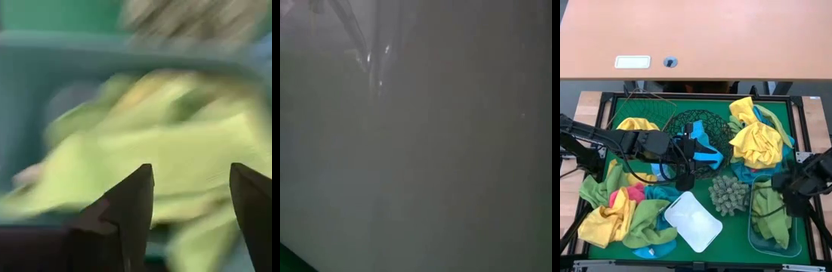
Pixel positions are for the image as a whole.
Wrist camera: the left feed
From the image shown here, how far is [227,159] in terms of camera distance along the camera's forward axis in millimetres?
176

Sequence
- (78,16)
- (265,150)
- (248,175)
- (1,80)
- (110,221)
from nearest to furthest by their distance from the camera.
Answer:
(110,221) < (248,175) < (265,150) < (1,80) < (78,16)

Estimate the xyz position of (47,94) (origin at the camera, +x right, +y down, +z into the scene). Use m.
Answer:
(-0.105, -0.051, 0.312)

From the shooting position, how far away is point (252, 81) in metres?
0.194

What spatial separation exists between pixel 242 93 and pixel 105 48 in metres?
0.119

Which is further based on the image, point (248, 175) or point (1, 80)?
point (1, 80)

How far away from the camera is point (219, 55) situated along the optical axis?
188 mm

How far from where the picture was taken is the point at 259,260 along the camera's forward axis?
0.078m

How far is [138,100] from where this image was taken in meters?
0.193

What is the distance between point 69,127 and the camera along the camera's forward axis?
9.55 inches

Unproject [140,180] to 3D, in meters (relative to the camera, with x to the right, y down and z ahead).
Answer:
(0.002, 0.015, 0.086)

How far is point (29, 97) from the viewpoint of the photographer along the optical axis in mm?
284

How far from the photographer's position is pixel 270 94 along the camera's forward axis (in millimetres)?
195

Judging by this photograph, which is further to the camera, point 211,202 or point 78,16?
point 78,16

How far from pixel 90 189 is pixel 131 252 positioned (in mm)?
127

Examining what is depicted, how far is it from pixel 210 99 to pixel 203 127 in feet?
0.093

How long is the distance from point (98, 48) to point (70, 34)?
136mm

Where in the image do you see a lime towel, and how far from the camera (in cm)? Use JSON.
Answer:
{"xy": [177, 147], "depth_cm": 18.1}
